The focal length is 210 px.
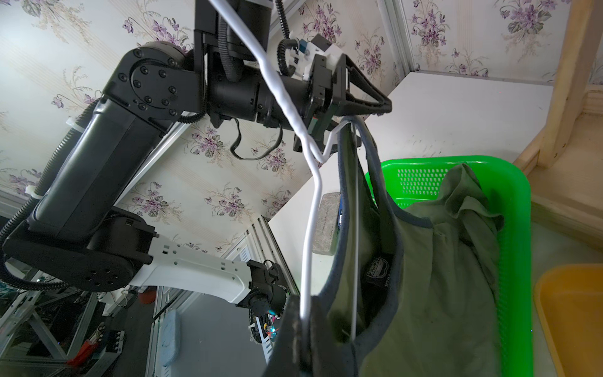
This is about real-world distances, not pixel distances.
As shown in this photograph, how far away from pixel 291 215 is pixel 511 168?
1.725 ft

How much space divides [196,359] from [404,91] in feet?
3.276

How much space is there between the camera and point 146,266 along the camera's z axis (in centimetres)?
30.7

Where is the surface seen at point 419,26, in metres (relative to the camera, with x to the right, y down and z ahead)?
(0.345, -0.449, 0.631)

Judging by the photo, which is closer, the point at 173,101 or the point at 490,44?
the point at 173,101

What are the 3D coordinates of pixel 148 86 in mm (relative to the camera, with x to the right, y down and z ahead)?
(-145, -88, 197)

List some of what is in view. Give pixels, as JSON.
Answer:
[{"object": "white hanger", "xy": [317, 195]}]

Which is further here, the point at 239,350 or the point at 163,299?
the point at 163,299

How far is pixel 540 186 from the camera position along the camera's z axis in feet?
1.206

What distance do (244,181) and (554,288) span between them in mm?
700

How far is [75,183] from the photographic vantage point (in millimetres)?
220

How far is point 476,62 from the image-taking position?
1.878 feet

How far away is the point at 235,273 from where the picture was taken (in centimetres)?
41.8

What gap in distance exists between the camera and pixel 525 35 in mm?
458

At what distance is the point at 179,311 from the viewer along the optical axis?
76.3 centimetres

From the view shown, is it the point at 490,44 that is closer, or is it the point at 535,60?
the point at 535,60

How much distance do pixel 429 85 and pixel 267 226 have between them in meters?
0.674

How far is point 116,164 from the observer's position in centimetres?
22.7
